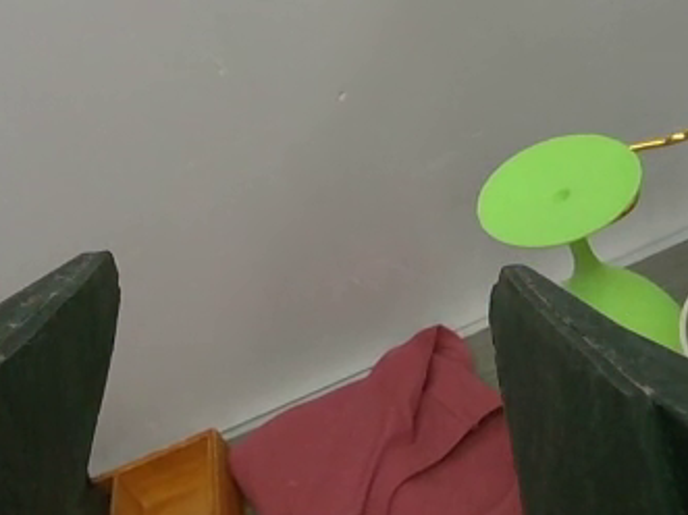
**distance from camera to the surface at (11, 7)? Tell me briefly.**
The surface at (11, 7) sits 0.502m from the camera.

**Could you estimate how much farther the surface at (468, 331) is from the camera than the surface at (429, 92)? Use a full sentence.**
The additional distance from the camera to the surface at (468, 331), beyond the surface at (429, 92), is 0.106m.

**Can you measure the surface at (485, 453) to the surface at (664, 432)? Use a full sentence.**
The estimated distance from the surface at (664, 432) to the surface at (485, 453) is 0.514m.

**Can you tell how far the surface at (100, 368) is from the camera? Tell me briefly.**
From the lens, the surface at (100, 368) is about 0.140m away.

